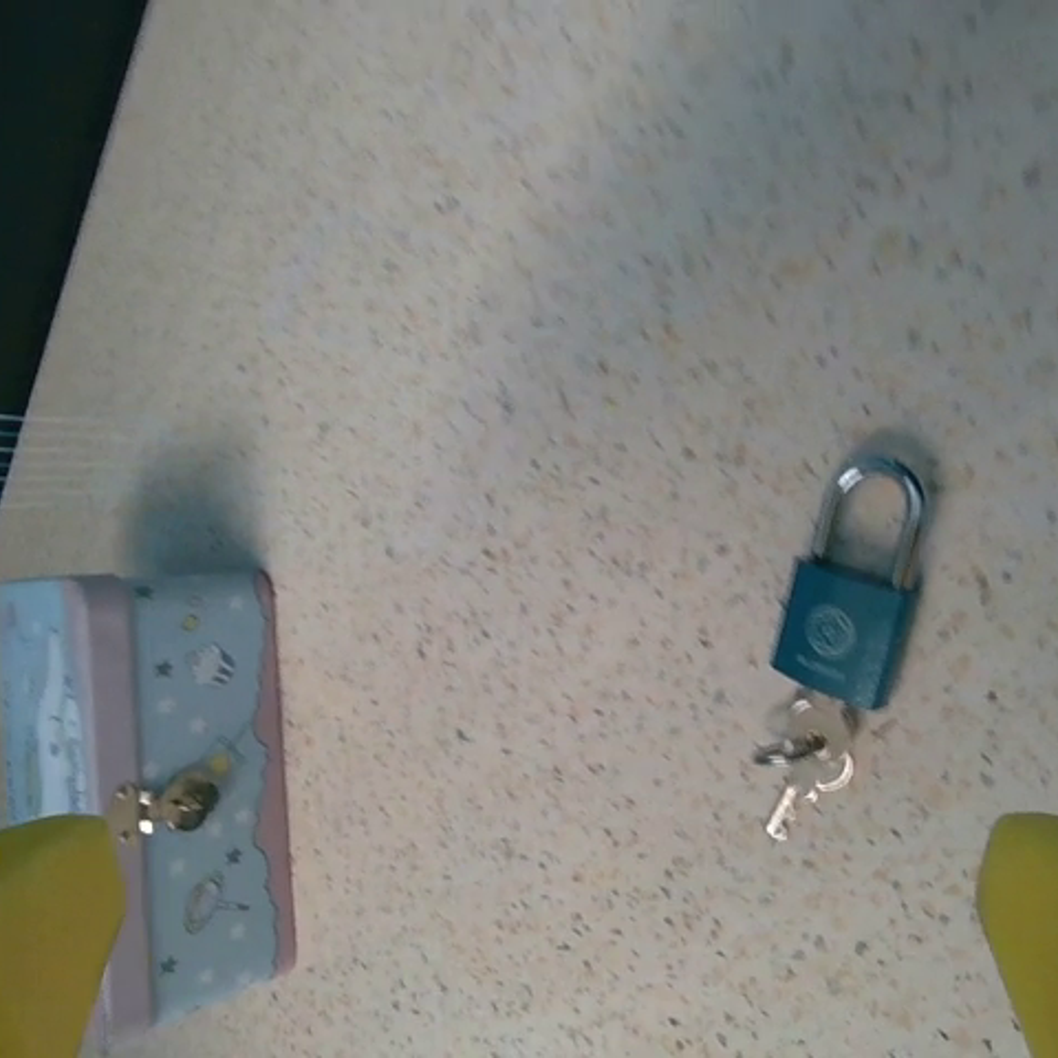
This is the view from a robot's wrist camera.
hey, quick one: which side does the padlock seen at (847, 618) need to scoot toward to be centred horizontally in the picture?
Answer:
left
Is the padlock narrower than a width of 5 centimetres?
Answer:
yes
camera frame: the location of the padlock seen at (847, 618) relative to the tiny silver key seen at (818, 759), as left/right, up/down, forward/back distances? (in cm)
Answer:
right 0; up 3; back 2
